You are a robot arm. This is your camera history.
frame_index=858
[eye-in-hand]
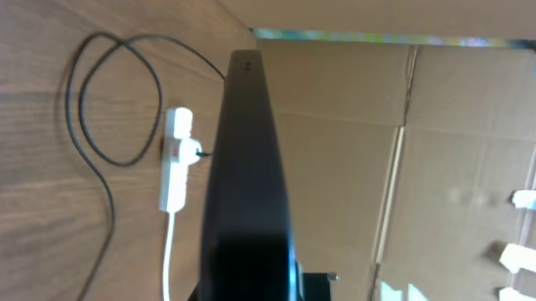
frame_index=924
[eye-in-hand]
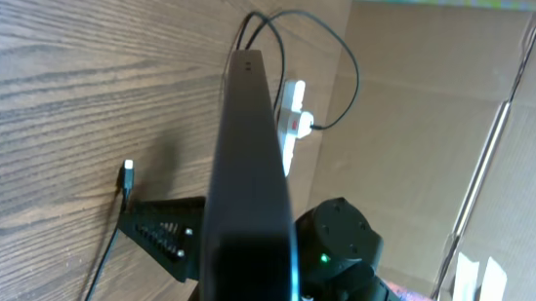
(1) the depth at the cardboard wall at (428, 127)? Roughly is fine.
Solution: 93cm
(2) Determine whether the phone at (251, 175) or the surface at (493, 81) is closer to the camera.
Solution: the phone at (251, 175)
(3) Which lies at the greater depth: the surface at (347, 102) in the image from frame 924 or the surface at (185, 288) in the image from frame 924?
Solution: the surface at (347, 102) in the image from frame 924
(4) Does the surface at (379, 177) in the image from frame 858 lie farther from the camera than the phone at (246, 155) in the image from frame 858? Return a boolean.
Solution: true
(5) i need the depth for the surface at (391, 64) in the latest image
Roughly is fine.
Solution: 94cm
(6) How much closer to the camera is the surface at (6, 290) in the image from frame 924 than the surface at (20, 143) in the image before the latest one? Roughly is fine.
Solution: 13cm
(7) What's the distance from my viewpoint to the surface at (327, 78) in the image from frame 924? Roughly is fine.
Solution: 92cm
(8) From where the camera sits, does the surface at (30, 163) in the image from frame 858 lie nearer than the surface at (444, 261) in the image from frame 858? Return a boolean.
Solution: true
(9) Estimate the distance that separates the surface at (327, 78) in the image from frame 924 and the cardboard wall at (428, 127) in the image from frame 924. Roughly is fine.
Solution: 32cm
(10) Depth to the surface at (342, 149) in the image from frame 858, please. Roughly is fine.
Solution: 92cm
